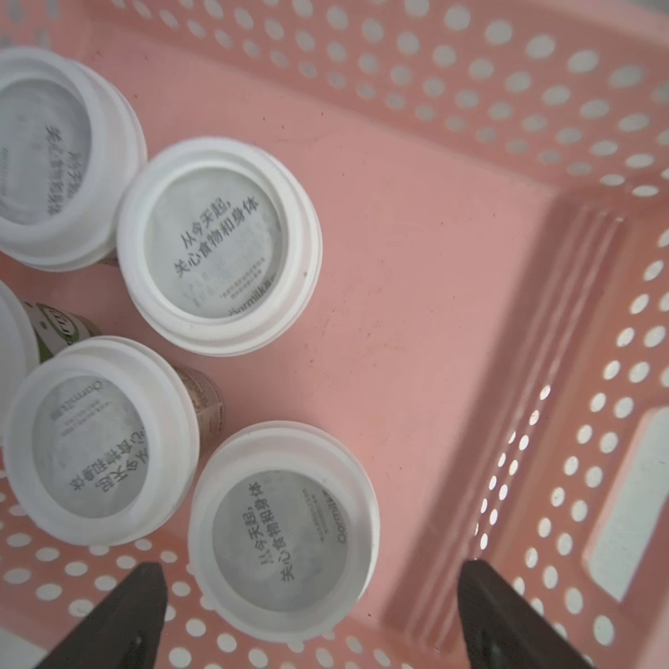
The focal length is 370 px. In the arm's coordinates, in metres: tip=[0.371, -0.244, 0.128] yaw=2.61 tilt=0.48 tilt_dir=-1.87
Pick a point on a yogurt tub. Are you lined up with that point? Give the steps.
Yogurt tub: at (285, 512)
Spot straight below the gripper: (303, 503)
Offset right in the picture ~ -0.007 m
Offset up in the picture ~ -0.003 m
Picture right, in the arm's axes = (cos(yaw), sin(yaw)) = (cos(2.61), sin(2.61)) = (-0.862, 0.507)
Picture up, in the arm's axes = (-sin(yaw), cos(yaw)) = (-0.507, -0.862)
Move = offset right * picture right + offset up * picture up = -0.007 * (-0.862, 0.507) + (-0.003) * (-0.507, -0.862) = (0.008, -0.001) m
Goal = tip + move = (0.371, -0.244) + (0.008, -0.001) = (0.379, -0.245) m
Distance to move = sqrt(0.008**2 + (-0.001)**2) = 0.008 m
Lined up (within 0.02 m)? 0.008 < 0.02, so yes
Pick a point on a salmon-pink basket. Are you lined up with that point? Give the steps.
Salmon-pink basket: at (541, 159)
Spot straight below the gripper: (303, 503)
Offset right in the picture ~ 0.106 m
Offset up in the picture ~ 0.135 m
Picture right, in the arm's axes = (cos(yaw), sin(yaw)) = (cos(2.61), sin(2.61)) = (-0.862, 0.507)
Picture up, in the arm's axes = (-sin(yaw), cos(yaw)) = (-0.507, -0.862)
Move = offset right * picture right + offset up * picture up = 0.106 * (-0.862, 0.507) + 0.135 * (-0.507, -0.862) = (-0.160, -0.063) m
Goal = tip + move = (0.371, -0.244) + (-0.160, -0.063) = (0.211, -0.307) m
Distance to move = sqrt((-0.160)**2 + (-0.063)**2) = 0.172 m
Lined up (within 0.02 m)? 0.172 >= 0.02, so no
